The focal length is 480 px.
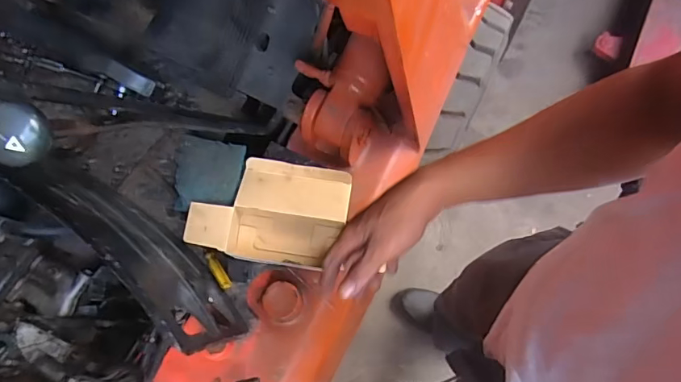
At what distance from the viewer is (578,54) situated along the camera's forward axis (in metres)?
1.729

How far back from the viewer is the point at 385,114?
31.48 inches

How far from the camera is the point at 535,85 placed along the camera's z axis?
1688 millimetres

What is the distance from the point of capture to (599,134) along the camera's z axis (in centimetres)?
40.6

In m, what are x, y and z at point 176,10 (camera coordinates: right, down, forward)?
(-0.320, -0.353, 0.936)

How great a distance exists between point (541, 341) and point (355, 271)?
0.175m

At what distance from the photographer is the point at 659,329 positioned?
0.764 ft

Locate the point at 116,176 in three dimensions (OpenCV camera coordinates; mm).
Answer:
(-400, -27, 859)

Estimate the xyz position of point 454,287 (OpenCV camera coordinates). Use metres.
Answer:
(0.209, 0.177, 0.881)

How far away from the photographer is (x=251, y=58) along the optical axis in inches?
35.25

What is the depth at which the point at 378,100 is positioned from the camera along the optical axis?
772 mm

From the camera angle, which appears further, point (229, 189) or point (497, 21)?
point (497, 21)

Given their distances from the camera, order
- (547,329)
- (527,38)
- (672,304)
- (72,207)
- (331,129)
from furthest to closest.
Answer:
(527,38) → (331,129) → (72,207) → (547,329) → (672,304)

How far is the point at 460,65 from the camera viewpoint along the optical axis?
90.2 cm

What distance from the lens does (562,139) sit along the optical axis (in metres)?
0.417

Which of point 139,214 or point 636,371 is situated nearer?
point 636,371

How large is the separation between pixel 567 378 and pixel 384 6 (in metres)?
0.323

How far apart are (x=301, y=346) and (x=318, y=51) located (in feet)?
1.676

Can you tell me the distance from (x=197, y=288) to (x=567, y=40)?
5.309 ft

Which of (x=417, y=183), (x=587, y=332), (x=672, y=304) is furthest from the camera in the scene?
(x=417, y=183)

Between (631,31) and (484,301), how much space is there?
1467 millimetres

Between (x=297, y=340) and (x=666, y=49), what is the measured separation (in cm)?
157.5

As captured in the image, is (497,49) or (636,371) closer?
(636,371)
